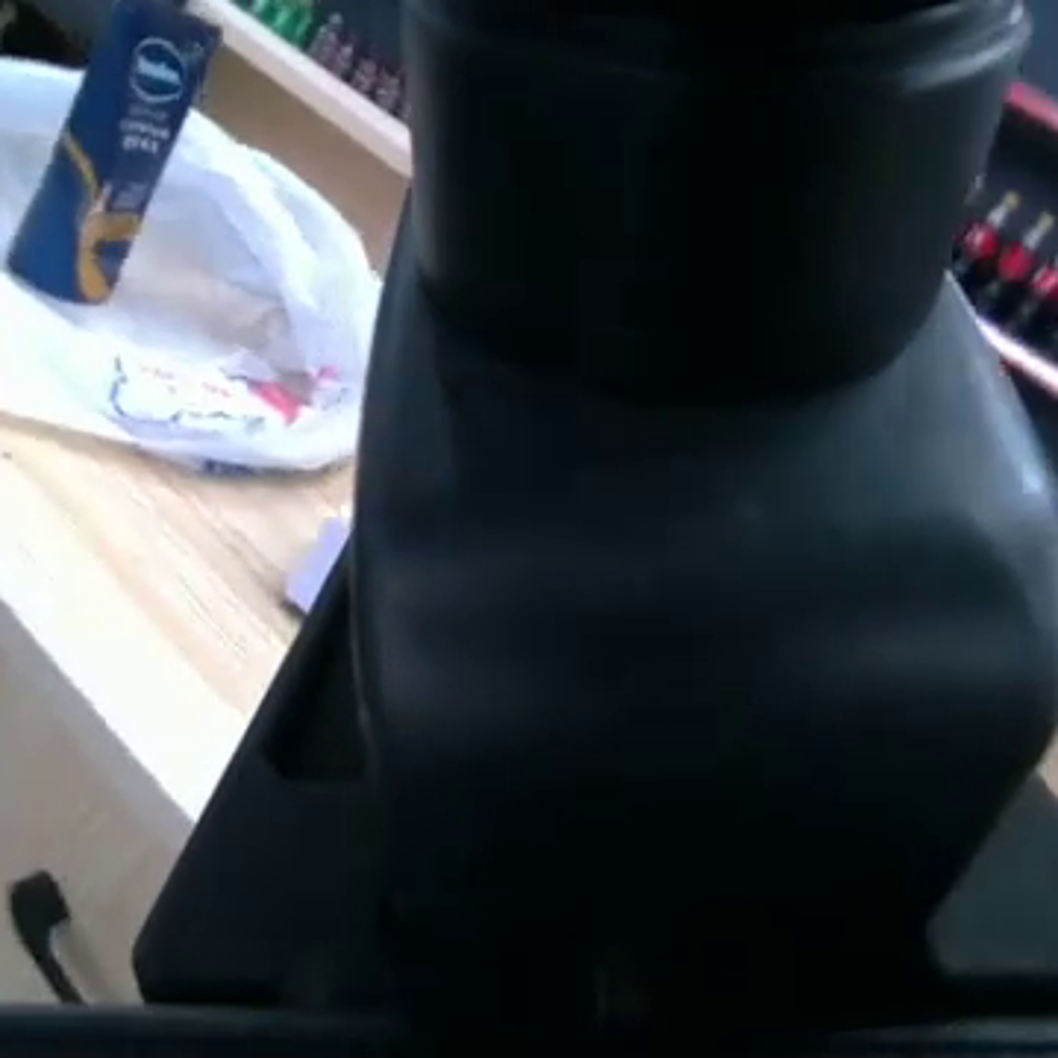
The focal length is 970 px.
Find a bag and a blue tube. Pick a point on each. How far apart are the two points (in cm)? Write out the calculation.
Bag: pixel (257, 265), depth ~ 67.2 cm
Blue tube: pixel (148, 69), depth ~ 49.5 cm
Difference in the image plane ~ 5.5 cm
Depth difference = 67.2 - 49.5 = 17.7 cm
Straight-line distance = sqrt(difference in the image plane**2 + depth difference**2) = sqrt(5.5**2 + 17.7**2) = 18.5 cm
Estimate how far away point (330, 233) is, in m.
0.656
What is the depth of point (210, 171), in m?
0.610
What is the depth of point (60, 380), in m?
0.470
